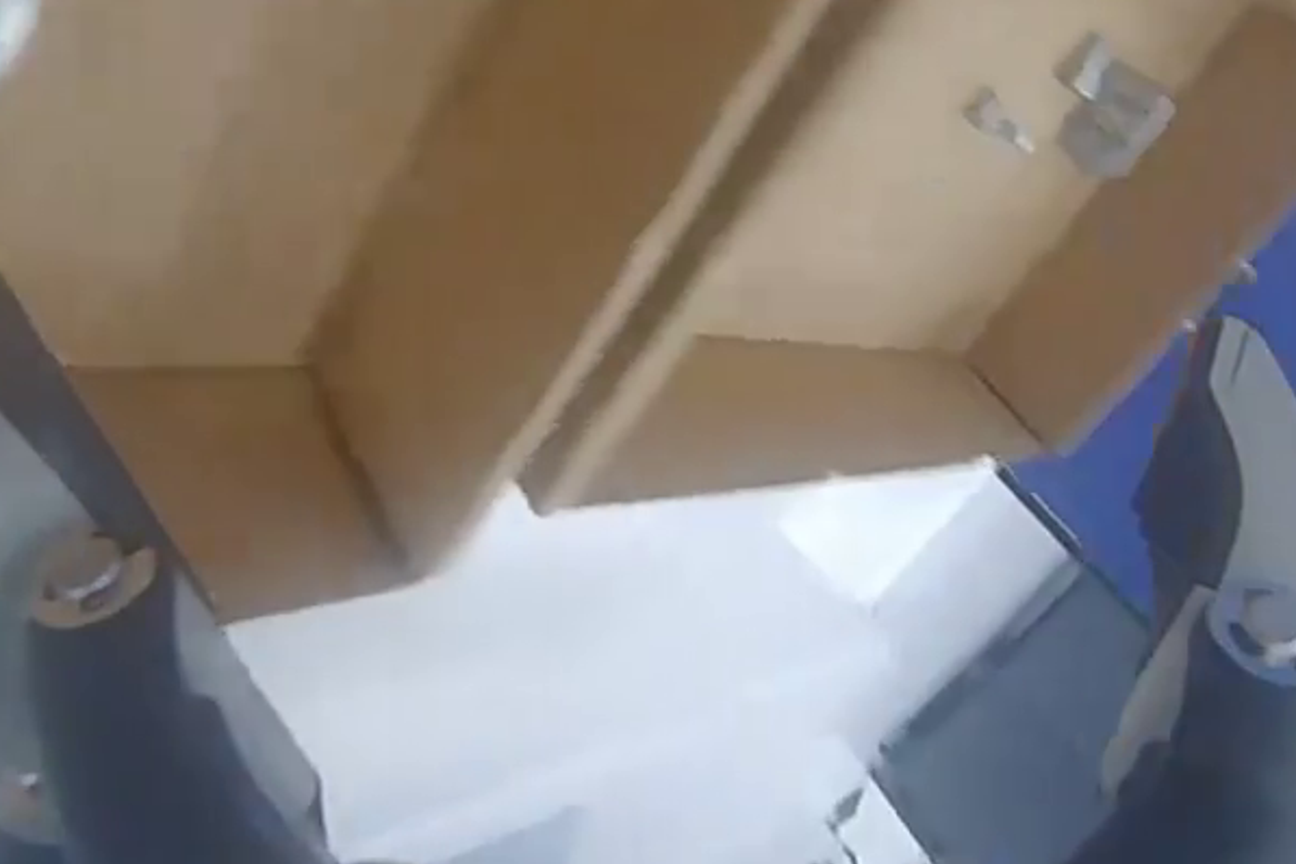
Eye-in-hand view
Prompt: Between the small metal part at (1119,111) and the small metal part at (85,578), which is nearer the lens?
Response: the small metal part at (85,578)

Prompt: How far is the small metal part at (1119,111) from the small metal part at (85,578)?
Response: around 0.388 m

